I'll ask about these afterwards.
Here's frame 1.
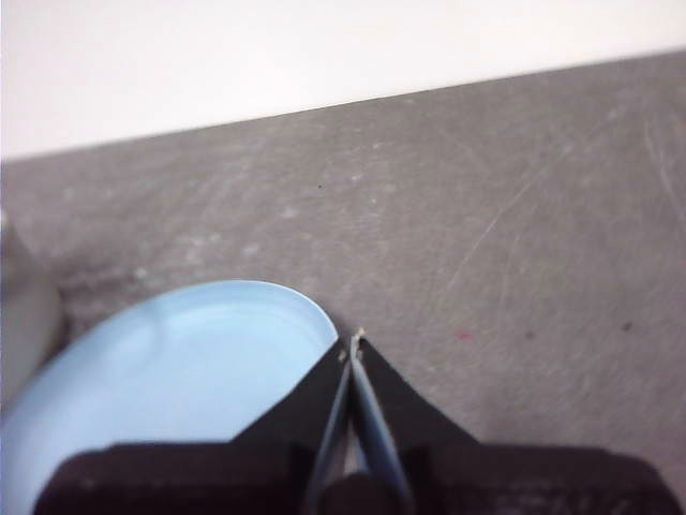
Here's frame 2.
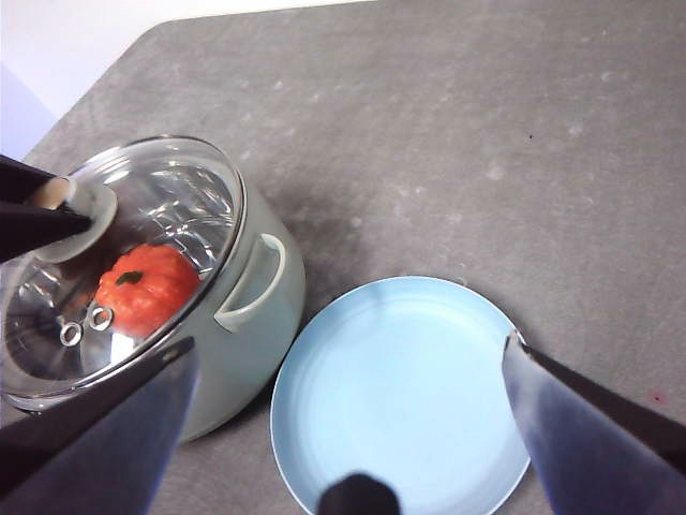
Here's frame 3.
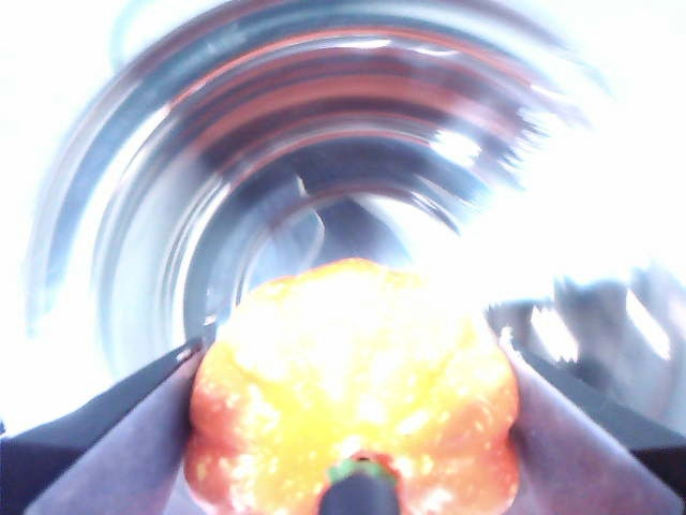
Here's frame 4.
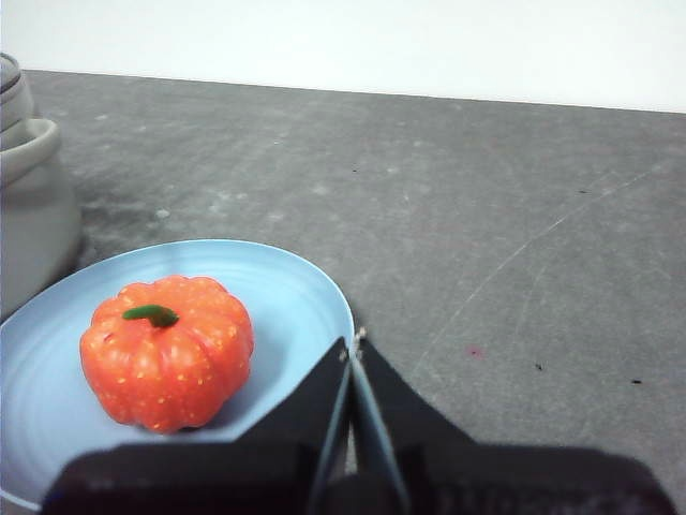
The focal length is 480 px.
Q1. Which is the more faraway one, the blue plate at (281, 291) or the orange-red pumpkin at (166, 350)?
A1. The blue plate.

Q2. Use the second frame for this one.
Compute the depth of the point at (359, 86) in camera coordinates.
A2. 62.9 cm.

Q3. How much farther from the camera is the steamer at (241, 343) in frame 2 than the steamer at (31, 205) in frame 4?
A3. 6.7 cm.

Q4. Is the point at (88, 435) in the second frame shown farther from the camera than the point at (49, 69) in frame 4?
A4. No.

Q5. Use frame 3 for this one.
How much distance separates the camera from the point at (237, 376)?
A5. 10.3 cm.

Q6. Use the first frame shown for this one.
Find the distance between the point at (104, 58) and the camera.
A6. 75.7 cm.

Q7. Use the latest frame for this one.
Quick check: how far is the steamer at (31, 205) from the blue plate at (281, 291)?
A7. 15.5 cm.

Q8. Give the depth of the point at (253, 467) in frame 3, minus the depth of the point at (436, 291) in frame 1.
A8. -23.6 cm.

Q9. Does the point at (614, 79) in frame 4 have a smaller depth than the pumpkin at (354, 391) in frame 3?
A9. No.

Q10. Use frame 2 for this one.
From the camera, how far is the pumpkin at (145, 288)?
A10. 37.7 cm.

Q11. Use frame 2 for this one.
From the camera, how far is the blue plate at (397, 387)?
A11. 38.0 cm.

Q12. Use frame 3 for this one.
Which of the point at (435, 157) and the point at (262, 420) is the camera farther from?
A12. The point at (435, 157).

